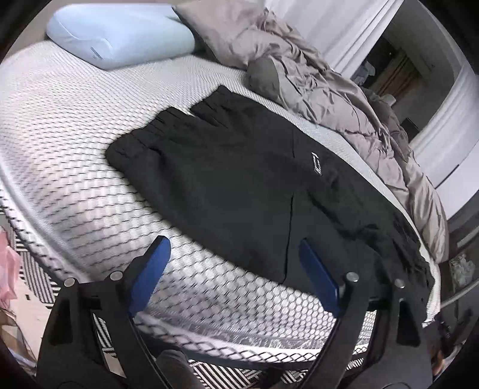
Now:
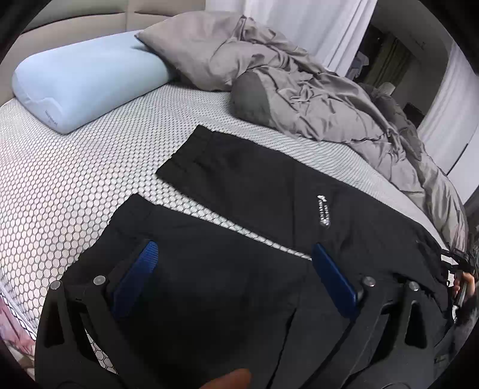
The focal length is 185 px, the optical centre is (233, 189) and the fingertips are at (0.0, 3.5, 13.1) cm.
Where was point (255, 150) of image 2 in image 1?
[265, 110]
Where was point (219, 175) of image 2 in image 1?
[240, 118]
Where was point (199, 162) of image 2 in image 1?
[224, 107]
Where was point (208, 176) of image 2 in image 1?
[232, 118]
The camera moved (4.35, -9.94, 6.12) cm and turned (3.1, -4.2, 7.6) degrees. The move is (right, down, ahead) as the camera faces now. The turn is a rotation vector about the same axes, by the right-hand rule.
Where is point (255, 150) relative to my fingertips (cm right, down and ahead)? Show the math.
In image 1: (265, 110)
Lens distortion: too large to triangulate
Depth by eye ≈ 36.6 cm
Right of the camera ≈ 4.4 cm
Down from the camera ≈ -7.9 cm
From the fingertips = (right, down, depth) - fingertips = (4.4, -7.9, 36.6) - (0.0, 3.5, 13.1) = (4.4, -11.4, 23.5) cm
Would the fingertips close on that exact spot? no
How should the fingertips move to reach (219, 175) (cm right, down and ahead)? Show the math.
In image 1: (240, 118)
Lens distortion: too large to triangulate
Depth by eye ≈ 29.4 cm
Right of the camera = (x - centre x) · depth / focal length = (219 - 233) · 29.4 / 185 = -2.2 cm
Down from the camera = (y - centre y) · depth / focal length = (175 - 189) · 29.4 / 185 = -2.2 cm
From the fingertips = (right, down, depth) - fingertips = (-2.2, -2.2, 29.4) - (0.0, 3.5, 13.1) = (-2.2, -5.7, 16.3) cm
Would the fingertips close on that exact spot? no
